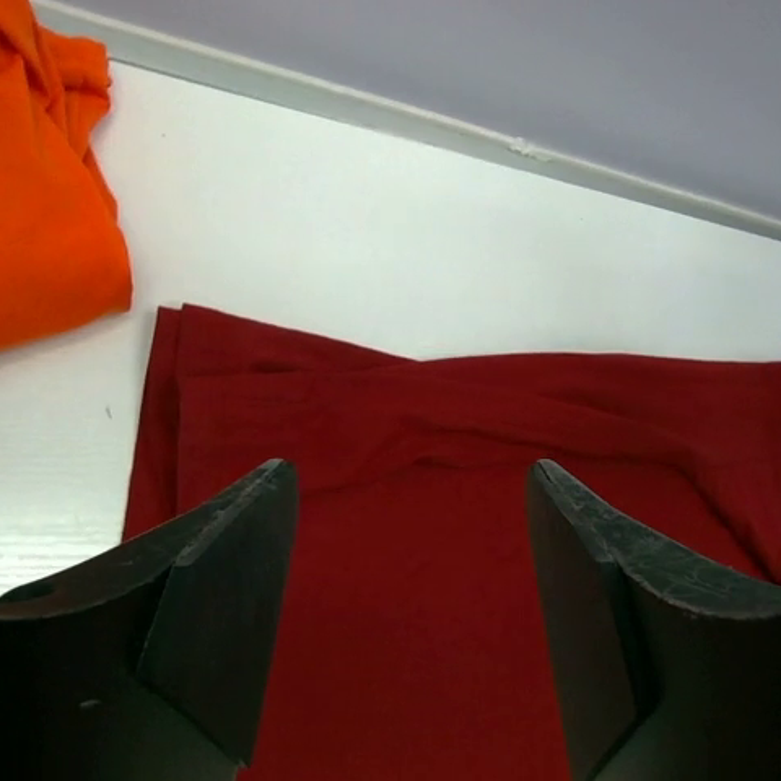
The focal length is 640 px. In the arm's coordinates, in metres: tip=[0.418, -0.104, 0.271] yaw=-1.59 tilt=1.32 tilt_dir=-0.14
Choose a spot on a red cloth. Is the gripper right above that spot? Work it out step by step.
Red cloth: pixel (409, 674)
Where the gripper would land: (236, 585)
Offset right in the picture ≈ 0.109 m
Offset up in the picture ≈ -0.046 m
Picture right, in the arm's axes = (cos(yaw), sin(yaw)) = (cos(-1.59), sin(-1.59)) = (-0.019, -1.000)
Picture up, in the arm's axes = (-sin(yaw), cos(yaw)) = (1.000, -0.019)
Move = offset right × picture right + offset up × picture up = 0.109 × (-0.019, -1.000) + (-0.046) × (1.000, -0.019) = (-0.048, -0.108) m
Target = tip + move = (0.418, -0.104) + (-0.048, -0.108) = (0.370, -0.212) m
Length of the move = √((-0.048)² + (-0.108)²) = 0.118 m
Lined up (within 0.02 m)? 0.118 ≥ 0.02, so no
